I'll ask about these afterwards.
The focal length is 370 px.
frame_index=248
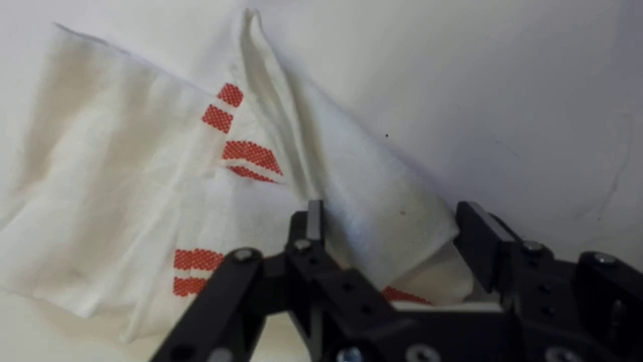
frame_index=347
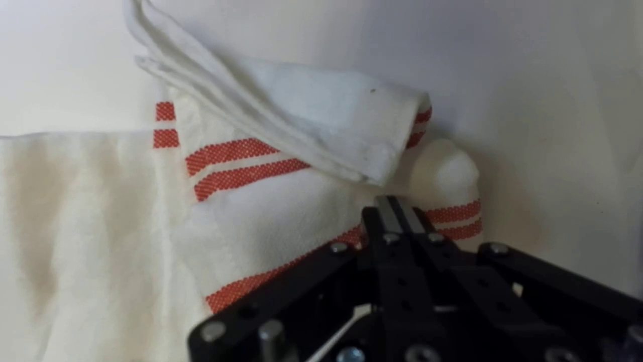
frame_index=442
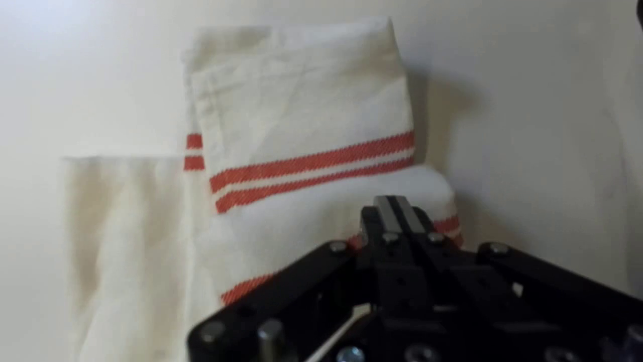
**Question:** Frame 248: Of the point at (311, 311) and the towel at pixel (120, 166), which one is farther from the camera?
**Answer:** The towel at pixel (120, 166)

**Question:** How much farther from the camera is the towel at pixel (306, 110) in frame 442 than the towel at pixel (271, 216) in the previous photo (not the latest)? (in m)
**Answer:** 0.052 metres

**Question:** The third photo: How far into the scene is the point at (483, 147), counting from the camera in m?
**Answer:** About 0.233 metres

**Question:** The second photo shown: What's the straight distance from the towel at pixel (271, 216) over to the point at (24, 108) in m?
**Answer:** About 0.142 metres

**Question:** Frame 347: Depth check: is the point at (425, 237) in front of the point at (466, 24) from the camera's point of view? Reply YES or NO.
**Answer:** YES

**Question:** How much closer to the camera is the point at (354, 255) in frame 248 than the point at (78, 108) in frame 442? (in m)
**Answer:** 0.059 metres

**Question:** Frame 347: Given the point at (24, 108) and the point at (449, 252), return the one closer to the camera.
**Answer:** The point at (449, 252)

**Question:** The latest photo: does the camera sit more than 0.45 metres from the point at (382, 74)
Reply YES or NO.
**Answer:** NO

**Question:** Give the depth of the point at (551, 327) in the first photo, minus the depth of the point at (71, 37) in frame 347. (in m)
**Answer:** -0.105 metres

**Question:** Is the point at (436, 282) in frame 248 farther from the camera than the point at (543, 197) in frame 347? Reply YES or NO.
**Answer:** NO

